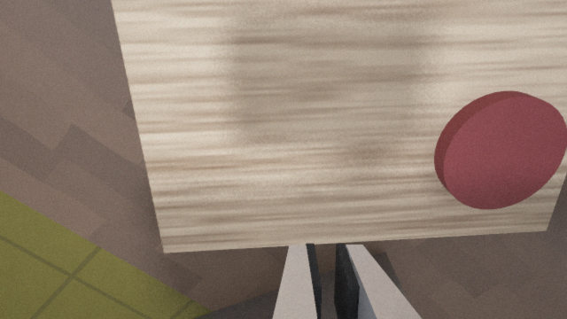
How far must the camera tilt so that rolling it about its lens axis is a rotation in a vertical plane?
64 degrees

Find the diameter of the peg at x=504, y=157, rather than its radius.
4.8 centimetres

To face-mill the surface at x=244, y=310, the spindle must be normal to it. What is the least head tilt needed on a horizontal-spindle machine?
0 degrees

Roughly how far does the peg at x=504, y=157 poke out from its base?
0.8 centimetres

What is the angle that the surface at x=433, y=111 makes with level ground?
0 degrees

